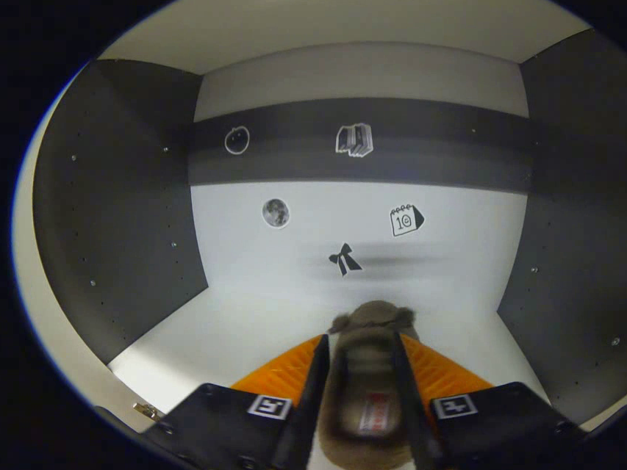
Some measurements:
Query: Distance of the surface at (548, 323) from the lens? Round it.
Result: 14 centimetres
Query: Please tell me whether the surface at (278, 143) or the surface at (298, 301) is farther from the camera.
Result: the surface at (298, 301)
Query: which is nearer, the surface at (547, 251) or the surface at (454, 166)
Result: the surface at (547, 251)
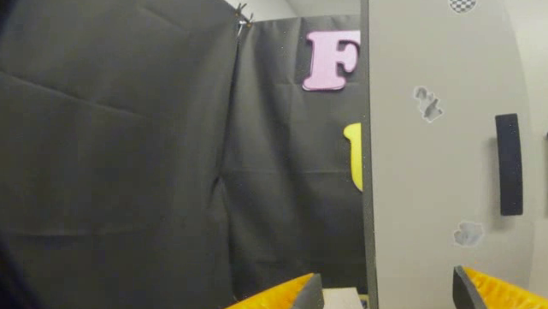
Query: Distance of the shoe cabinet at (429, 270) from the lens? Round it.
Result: 36 centimetres
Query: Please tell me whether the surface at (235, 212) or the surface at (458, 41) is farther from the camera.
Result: the surface at (235, 212)
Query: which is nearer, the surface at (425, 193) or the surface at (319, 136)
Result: the surface at (425, 193)
